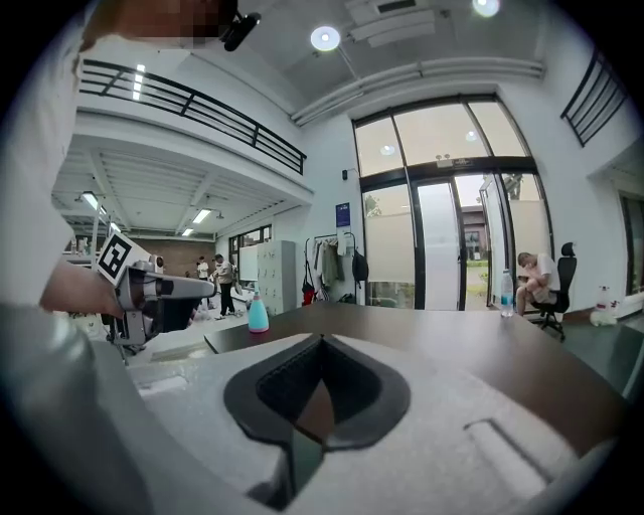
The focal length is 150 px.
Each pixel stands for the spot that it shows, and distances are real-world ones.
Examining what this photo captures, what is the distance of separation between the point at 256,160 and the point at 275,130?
4.573ft

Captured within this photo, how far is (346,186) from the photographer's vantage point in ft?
8.898

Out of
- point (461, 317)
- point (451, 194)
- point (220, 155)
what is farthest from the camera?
point (451, 194)

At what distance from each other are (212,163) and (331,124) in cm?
288.9

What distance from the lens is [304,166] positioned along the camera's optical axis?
3256 mm

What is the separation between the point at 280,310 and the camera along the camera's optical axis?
3.048 m

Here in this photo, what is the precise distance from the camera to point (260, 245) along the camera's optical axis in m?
3.359

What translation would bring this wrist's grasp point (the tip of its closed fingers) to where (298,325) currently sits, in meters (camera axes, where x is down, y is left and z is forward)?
(0.238, 0.105, 0.525)

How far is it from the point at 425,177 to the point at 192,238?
23.173ft

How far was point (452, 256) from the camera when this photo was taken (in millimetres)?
2025

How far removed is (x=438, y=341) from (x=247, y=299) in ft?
16.768

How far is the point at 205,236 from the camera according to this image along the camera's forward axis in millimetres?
5092

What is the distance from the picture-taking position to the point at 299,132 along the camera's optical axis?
10.576ft

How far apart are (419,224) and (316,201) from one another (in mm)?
2011

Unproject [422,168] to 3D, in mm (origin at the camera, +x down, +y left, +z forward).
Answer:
(-1568, -1700, 2148)

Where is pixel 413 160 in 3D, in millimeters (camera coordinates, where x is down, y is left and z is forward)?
(-1799, -1626, 2268)

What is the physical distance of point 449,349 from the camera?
34.7 centimetres

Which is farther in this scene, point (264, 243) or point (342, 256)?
point (264, 243)

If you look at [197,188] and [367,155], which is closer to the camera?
[197,188]

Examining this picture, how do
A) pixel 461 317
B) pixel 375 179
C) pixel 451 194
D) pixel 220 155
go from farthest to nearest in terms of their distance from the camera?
1. pixel 375 179
2. pixel 451 194
3. pixel 220 155
4. pixel 461 317

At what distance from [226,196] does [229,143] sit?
5.258 feet

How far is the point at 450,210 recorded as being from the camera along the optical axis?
2023 mm

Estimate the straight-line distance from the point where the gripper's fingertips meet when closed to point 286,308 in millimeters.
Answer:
3237

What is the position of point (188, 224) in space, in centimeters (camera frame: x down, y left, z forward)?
(-111.1, 440.0, 395.0)

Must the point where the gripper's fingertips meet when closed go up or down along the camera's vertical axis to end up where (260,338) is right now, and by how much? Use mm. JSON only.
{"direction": "down", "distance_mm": 237}

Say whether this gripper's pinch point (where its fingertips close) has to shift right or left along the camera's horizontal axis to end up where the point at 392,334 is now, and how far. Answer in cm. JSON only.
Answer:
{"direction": "right", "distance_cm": 26.8}

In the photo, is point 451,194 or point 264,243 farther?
point 264,243
